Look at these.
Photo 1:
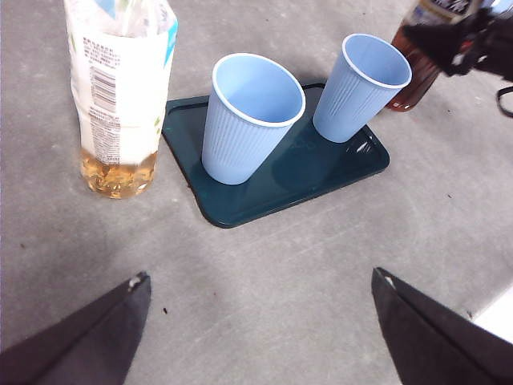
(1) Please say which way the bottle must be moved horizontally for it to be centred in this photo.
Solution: Right
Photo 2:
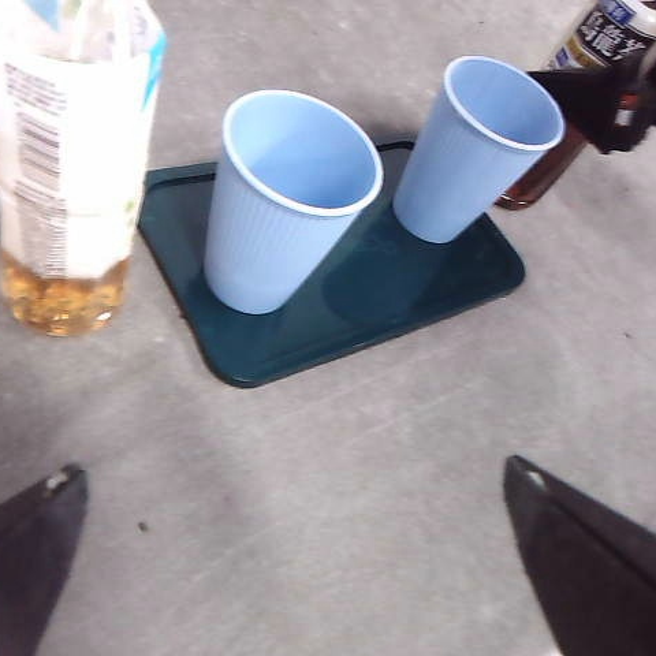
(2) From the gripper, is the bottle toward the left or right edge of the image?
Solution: Left
